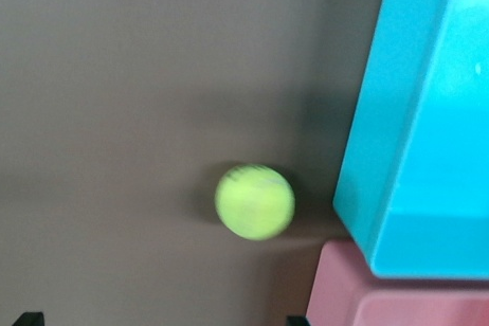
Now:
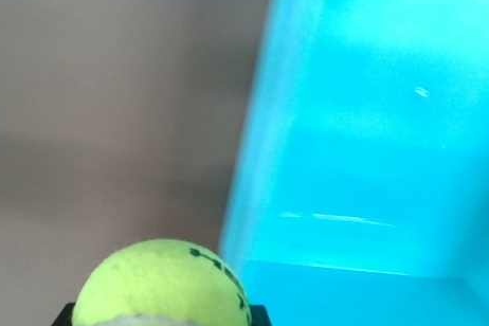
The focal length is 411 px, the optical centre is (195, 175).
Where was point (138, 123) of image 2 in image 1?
[262, 84]
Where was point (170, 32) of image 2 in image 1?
[289, 13]
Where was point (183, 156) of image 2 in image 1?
[294, 108]
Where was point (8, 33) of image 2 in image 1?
[175, 19]
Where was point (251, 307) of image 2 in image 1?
on the gripper
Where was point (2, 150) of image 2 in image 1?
[161, 111]
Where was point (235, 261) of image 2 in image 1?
hidden
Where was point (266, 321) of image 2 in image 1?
on the gripper
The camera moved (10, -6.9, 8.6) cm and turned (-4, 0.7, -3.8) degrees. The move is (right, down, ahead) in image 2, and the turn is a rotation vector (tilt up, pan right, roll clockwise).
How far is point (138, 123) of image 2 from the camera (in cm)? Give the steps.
Same point in image 1: (262, 84)
Lens distortion: small
Without the rotation = (262, 84) rotated by (4, -0.7, 3.8) degrees = (265, 58)
Disparity in x = 265 − 138 = 127 px
Pixels from centre = 265 − 195 = 70 px
Depth = (focal length × move right − pixels from centre × move ahead) / disparity = (411 × 10 − 70 × 8.6) / 127 = (4110 − 602) / 127 = 3508 / 127 = 27.6 cm
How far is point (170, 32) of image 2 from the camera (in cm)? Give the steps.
Same point in image 1: (289, 13)
Lens distortion: small
Without the rotation = (289, 13) rotated by (4, -0.7, 3.8) degrees = (298, -14)
Disparity in x = 298 − 170 = 128 px
Pixels from centre = 298 − 195 = 103 px
Depth = (focal length × move right − pixels from centre × move ahead) / disparity = (411 × 10 − 103 × 8.6) / 128 = (4110 − 885.8) / 128 = 3224.2 / 128 = 25.2 cm
